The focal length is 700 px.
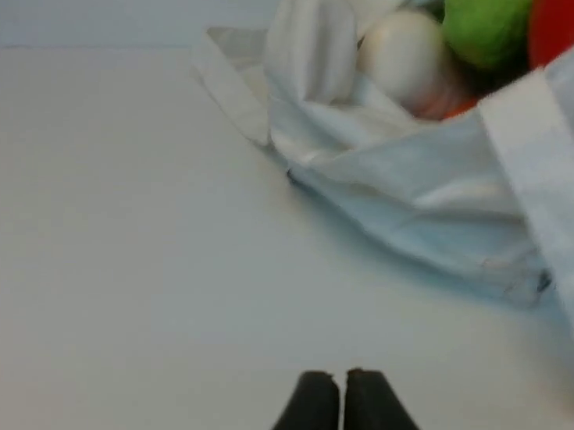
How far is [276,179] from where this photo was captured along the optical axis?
0.432 meters

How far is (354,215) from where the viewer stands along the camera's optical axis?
1.072ft

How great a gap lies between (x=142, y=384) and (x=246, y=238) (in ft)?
0.355

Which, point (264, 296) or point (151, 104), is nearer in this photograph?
point (264, 296)

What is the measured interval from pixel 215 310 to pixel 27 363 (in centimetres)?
8.6

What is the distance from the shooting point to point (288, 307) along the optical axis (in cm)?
34.8

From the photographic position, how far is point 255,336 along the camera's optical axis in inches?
13.11

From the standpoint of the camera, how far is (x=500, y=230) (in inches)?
11.39

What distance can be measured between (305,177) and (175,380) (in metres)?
0.112

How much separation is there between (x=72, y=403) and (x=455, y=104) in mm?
232

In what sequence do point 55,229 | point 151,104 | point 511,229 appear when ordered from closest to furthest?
1. point 511,229
2. point 55,229
3. point 151,104

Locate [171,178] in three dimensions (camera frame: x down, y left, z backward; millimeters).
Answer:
(-22, 70, -433)

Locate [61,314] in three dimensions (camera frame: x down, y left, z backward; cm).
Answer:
(4.8, 10.7, -34.3)

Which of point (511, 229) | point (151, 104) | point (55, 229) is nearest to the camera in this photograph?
point (511, 229)

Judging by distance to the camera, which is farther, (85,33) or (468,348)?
(85,33)

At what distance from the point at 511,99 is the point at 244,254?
0.582ft

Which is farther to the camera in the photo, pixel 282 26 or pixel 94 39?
pixel 94 39

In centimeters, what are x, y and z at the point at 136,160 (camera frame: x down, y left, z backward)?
(-3.4, 9.3, -44.8)

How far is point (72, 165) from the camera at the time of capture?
44.2 centimetres

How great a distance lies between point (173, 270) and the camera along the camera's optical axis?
1.208ft

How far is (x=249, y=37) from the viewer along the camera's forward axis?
0.551 m

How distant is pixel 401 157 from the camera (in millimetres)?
286

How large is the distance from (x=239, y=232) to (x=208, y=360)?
0.304 feet
